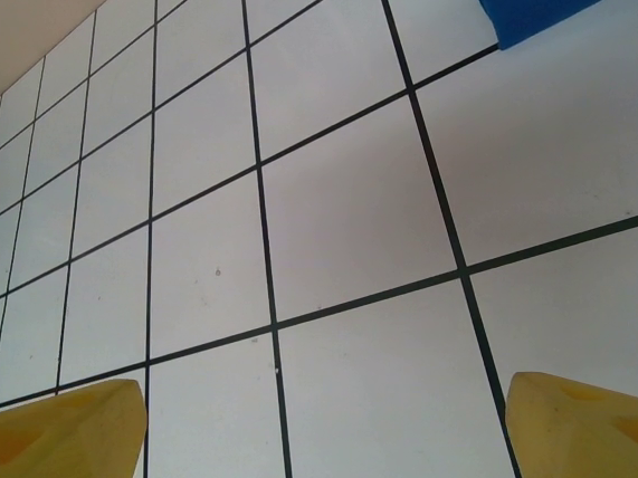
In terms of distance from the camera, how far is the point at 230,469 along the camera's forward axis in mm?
218

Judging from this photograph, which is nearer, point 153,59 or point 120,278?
point 120,278

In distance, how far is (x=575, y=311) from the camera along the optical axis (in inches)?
6.30

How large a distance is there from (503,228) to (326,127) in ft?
0.373

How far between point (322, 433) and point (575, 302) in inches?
4.68

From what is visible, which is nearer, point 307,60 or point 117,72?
point 307,60

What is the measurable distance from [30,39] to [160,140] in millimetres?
307

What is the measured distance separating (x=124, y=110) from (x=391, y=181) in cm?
27.4

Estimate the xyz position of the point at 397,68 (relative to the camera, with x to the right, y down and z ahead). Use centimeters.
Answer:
(4.1, -9.0, 23.4)

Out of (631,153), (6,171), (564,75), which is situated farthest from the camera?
(6,171)

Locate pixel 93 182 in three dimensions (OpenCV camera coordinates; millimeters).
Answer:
(-193, -48, 372)

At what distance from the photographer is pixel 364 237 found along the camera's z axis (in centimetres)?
21.6

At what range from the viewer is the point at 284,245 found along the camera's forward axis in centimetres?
24.1

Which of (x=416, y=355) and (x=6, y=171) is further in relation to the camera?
(x=6, y=171)

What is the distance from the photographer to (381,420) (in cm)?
18.6

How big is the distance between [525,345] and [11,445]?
0.159 metres

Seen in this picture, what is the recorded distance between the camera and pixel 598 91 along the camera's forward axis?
0.177 meters

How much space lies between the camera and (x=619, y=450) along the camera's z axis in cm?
6.1

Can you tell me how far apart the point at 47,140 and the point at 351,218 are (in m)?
0.383

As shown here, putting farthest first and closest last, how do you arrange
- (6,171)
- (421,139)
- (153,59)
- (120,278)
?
(6,171), (153,59), (120,278), (421,139)

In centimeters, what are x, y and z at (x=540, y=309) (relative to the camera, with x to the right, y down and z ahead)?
(8.3, 2.7, 16.7)

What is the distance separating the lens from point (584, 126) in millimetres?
176

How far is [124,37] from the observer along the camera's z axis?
418mm
